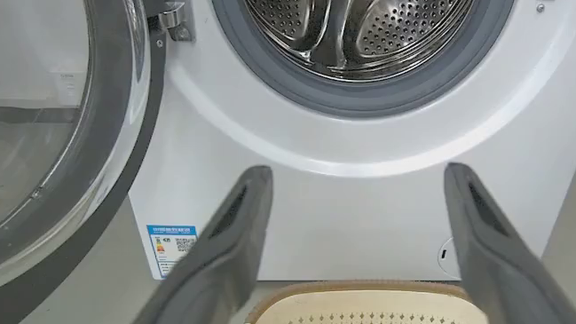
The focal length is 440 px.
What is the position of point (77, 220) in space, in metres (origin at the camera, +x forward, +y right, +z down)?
(0.332, -0.146, 0.041)

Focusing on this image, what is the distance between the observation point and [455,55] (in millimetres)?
487

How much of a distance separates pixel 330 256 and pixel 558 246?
0.453 metres

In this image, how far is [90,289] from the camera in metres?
0.758

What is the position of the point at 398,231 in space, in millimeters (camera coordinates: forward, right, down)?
(612, 156, 102)

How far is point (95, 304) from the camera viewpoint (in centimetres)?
73.2

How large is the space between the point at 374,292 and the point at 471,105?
263 mm

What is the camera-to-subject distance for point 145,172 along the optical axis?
0.601 m

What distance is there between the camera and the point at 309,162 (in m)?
0.576

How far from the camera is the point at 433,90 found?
20.10 inches

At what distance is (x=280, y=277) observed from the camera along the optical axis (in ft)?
2.255

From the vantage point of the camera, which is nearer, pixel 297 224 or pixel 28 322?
pixel 297 224

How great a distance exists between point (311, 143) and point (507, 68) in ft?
0.860

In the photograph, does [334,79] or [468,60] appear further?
[334,79]

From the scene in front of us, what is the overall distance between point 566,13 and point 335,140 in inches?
12.37

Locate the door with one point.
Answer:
[133, 75]

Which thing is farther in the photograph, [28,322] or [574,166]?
[28,322]

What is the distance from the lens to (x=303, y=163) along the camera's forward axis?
1.883ft
